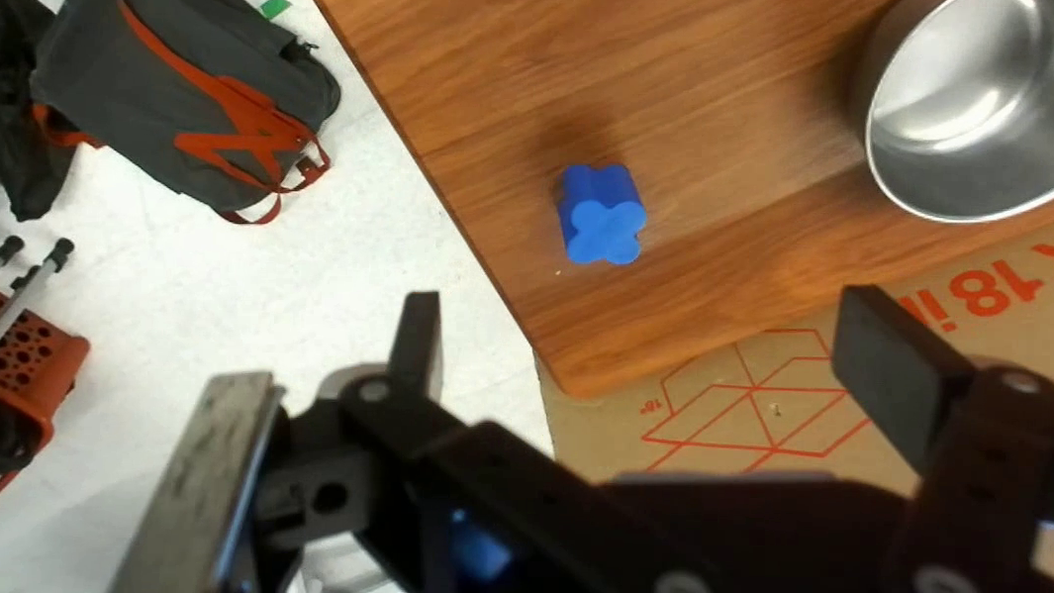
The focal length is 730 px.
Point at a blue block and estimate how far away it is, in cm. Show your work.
Location: (604, 217)
Endpoints: (602, 167), (602, 260)
Span in the image = 260 − 167 = 93 px
Real span ≈ 4.7 cm
Distance = focal length × real span / span in the image = 730 × 4.7 / 93 = 36.9 cm
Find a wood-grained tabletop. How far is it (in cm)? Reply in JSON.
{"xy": [748, 28], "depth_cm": 34.2}
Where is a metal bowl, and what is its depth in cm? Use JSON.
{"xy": [1006, 92], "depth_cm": 35.4}
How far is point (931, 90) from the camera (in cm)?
36.0
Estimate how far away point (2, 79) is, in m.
0.992
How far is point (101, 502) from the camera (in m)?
1.548
